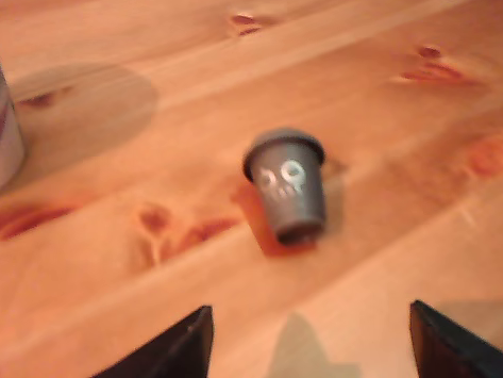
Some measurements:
<question>What's the cup seen at (283, 160)'s width (mm)?</question>
<answer>27</answer>
